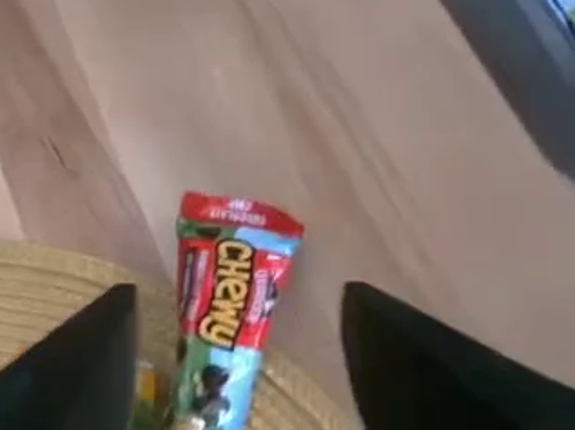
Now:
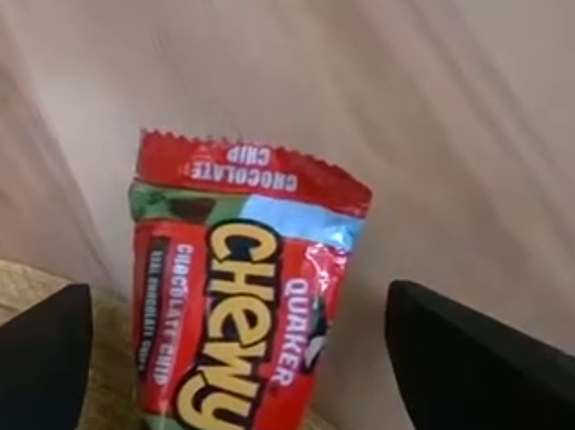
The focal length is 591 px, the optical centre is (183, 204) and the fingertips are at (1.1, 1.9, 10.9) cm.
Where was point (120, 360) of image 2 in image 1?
[170, 307]
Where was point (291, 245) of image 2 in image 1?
[259, 252]
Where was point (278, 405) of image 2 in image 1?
[250, 331]
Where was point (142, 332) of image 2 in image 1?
[181, 294]
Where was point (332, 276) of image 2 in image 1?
[280, 269]
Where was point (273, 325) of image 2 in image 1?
[248, 292]
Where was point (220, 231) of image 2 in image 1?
[223, 244]
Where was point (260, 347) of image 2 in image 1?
[241, 303]
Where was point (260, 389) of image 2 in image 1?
[240, 323]
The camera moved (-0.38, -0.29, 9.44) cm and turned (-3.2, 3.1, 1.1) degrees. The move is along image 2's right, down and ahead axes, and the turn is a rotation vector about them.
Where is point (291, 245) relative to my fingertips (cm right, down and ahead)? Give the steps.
Same point in image 1: (259, 252)
Lens distortion: small
Without the rotation = (259, 252) rotated by (3.2, -3.1, -1.1) degrees = (227, 218)
Parallax in x = 227 − 291 = -64 px
Pixels from centre = 227 − 183 = 44 px
Depth = (focal length × move right − pixels from centre × move ahead) ÷ parallax = (591 × (-0.38) − 44 × 9.44) ÷ (-64) = (-224.58 − 415.36) ÷ (-64) = -639.94 ÷ (-64) = 10.0 cm
Right of the camera = (x − centre x) × depth ÷ focal length = (291 − 183) × 10.0 ÷ 591 = 1.8 cm
Down from the camera = (y − centre y) × depth ÷ focal length = (245 − 204) × 10.0 ÷ 591 = 0.7 cm
From the fingertips = (right, down, depth) − fingertips = (1.8, 0.7, 10.0) − (1.1, 1.9, 10.9) = (0.7, -1.2, -0.9) cm
Between the fingers? maybe
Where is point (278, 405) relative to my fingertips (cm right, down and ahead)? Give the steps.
Same point in image 1: (250, 331)
Lens distortion: small
Without the rotation = (250, 331) rotated by (3.2, -3.1, -1.1) degrees = (219, 295)
Parallax in y = 295 − 405 = -110 px
Pixels from centre = 295 − 204 = 91 px
Depth = (focal length × move down − pixels from centre × move ahead) ÷ parallax = (591 × (-0.29) − 91 × 9.44) ÷ (-110) = (-171.39 − 859.04) ÷ (-110) = -1030.43 ÷ (-110) = 9.4 cm
Right of the camera = (x − centre x) × depth ÷ focal length = (278 − 183) × 9.4 ÷ 591 = 1.5 cm
Down from the camera = (y − centre y) × depth ÷ focal length = (405 − 204) × 9.4 ÷ 591 = 3.2 cm
From the fingertips = (right, down, depth) − fingertips = (1.5, 3.2, 9.4) − (1.1, 1.9, 10.9) = (0.4, 1.3, -1.5) cm
Between the fingers? yes
